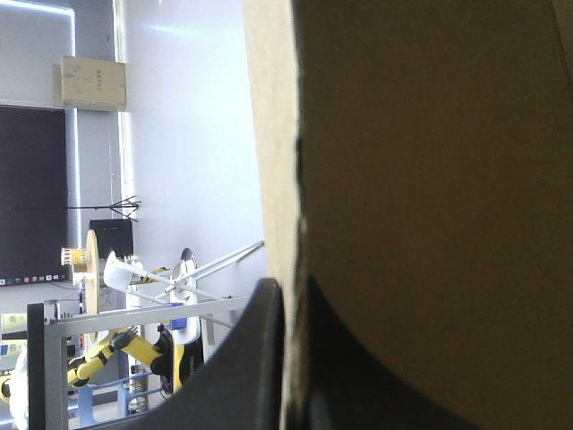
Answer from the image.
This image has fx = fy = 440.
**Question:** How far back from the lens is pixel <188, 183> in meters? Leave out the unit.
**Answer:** 3.14

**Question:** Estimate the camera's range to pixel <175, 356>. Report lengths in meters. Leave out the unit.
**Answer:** 2.92

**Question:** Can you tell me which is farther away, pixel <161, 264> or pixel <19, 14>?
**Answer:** pixel <19, 14>

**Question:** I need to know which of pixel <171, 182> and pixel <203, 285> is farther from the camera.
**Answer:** pixel <171, 182>

